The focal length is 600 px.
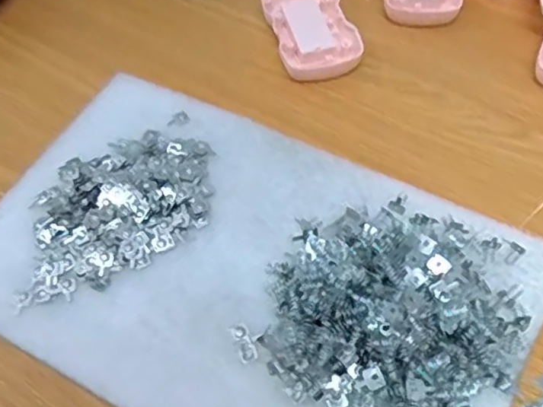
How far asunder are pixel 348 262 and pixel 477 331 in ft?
0.229

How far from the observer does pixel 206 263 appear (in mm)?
335

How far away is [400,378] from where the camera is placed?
0.280 meters

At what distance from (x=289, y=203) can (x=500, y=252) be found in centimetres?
12.0

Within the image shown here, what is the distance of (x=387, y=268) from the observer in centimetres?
29.7

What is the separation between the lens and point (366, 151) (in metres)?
0.380

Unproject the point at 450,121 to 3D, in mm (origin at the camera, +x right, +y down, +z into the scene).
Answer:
(115, -53, 390)

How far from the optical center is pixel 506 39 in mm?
428

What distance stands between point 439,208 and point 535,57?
14.6 centimetres

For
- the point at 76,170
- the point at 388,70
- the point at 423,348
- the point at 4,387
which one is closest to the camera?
the point at 423,348

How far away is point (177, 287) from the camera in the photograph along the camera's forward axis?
33.0cm

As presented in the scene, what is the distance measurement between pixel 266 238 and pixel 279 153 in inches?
2.42

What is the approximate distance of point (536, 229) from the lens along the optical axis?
0.350 metres

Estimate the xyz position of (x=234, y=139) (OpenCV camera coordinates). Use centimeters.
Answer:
(-2.4, -4.1, 38.3)

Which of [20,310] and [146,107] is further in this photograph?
[146,107]

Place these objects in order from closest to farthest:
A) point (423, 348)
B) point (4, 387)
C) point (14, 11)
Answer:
point (423, 348) → point (4, 387) → point (14, 11)

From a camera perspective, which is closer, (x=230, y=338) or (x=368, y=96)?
(x=230, y=338)

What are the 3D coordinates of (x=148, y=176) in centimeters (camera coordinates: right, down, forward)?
(-7.5, -1.7, 36.3)

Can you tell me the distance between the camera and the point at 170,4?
1.612 ft

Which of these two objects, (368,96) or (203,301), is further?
(368,96)

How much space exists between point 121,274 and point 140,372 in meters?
0.057

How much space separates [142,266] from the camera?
13.26 inches
